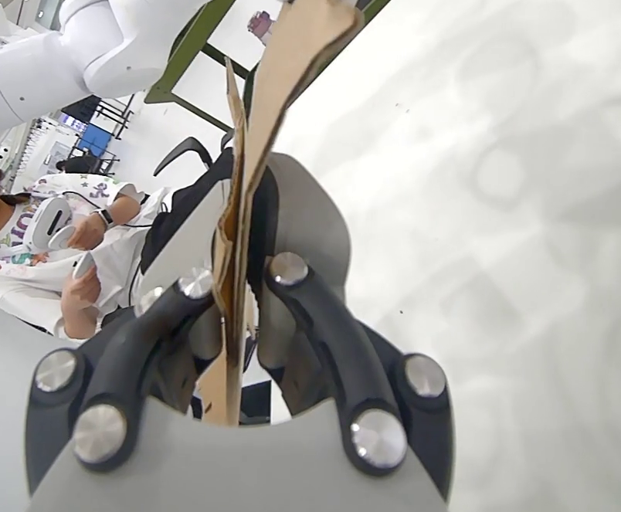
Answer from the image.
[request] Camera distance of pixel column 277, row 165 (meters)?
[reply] 0.11 m.
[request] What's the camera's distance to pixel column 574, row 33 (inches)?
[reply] 11 in.
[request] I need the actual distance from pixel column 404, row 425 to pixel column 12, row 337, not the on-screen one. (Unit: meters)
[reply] 0.47 m.
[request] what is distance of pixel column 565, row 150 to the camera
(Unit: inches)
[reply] 11 in.
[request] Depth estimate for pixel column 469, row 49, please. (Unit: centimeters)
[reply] 35 cm.
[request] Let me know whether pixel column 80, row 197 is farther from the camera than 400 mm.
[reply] Yes.
